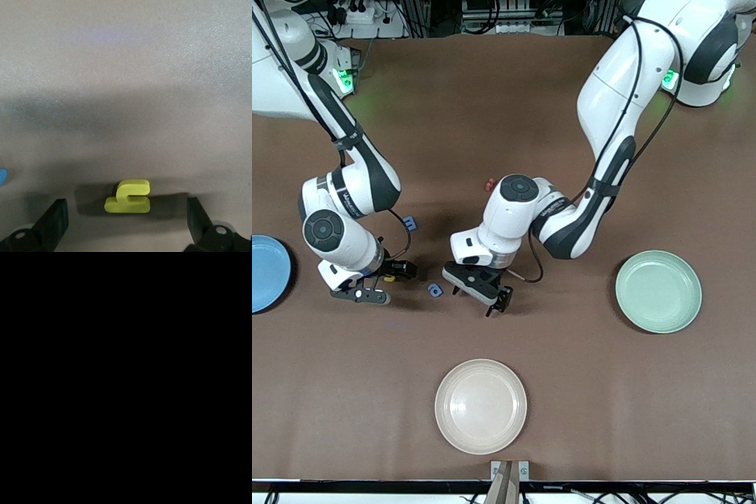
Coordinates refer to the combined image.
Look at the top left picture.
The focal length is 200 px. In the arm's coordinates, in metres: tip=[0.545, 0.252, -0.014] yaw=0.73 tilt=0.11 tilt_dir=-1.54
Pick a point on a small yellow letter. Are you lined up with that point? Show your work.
Small yellow letter: at (128, 197)
Going straight down, the gripper lands at: (128, 200)
Gap right in the picture ≈ 0.002 m
Gap up in the picture ≈ 0.011 m
Picture right, in the arm's axes = (cos(yaw), sin(yaw)) = (cos(0.73), sin(0.73)) = (0.745, 0.667)
Picture up, in the arm's axes = (-sin(yaw), cos(yaw)) = (-0.667, 0.745)
Move = gap right × picture right + gap up × picture up = 0.002 × (0.745, 0.667) + 0.011 × (-0.667, 0.745) = (-0.006, 0.010) m
Target = tip + move = (0.545, 0.252) + (-0.006, 0.010) = (0.539, 0.262) m
Distance to move = √((-0.006)² + 0.010²) = 0.012 m
Lined up (within 0.02 m)? 0.012 < 0.02, so yes
